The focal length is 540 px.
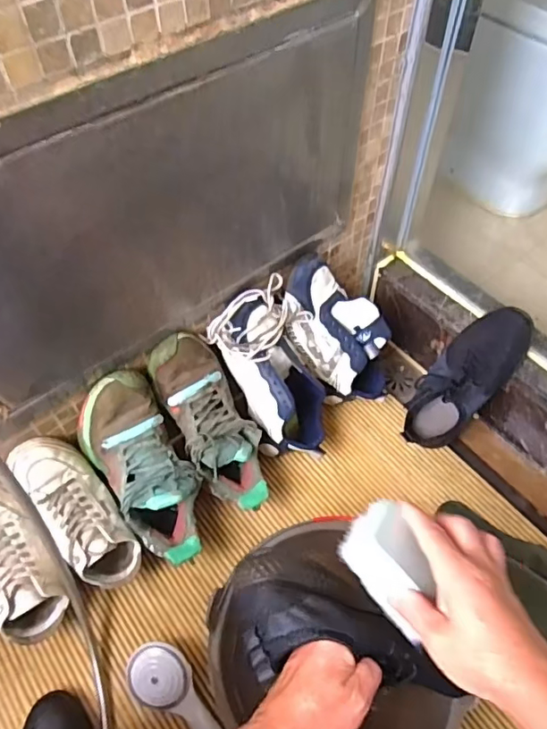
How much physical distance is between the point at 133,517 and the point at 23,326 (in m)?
0.304

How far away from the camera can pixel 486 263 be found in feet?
4.012

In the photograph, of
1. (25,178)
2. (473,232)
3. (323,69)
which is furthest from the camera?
(473,232)

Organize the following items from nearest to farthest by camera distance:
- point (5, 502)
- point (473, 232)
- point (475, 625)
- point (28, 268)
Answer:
point (475, 625)
point (28, 268)
point (5, 502)
point (473, 232)

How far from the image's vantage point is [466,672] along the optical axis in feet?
1.240

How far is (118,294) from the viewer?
628 mm

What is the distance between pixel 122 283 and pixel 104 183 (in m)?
0.128

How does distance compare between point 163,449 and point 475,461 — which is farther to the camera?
point 475,461

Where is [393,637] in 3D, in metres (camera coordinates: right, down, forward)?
(0.109, 0.248, 0.495)

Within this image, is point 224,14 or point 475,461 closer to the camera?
point 224,14

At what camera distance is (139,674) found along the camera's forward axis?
27.79 inches

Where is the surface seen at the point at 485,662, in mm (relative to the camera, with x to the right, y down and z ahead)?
(144, 203, 371)

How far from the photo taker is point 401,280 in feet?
3.163

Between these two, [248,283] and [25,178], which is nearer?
[25,178]

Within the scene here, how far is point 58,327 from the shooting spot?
601 millimetres

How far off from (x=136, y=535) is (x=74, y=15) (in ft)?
1.958

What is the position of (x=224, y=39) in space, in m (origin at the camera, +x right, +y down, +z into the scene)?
(-0.046, -0.310, 0.520)

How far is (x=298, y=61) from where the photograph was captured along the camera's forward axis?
58.8 cm

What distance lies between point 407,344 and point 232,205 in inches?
19.83

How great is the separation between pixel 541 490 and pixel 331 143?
0.648 m

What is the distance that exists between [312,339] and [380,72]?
0.374 meters

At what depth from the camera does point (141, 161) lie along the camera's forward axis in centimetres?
53.1

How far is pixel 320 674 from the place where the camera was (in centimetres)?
44.1
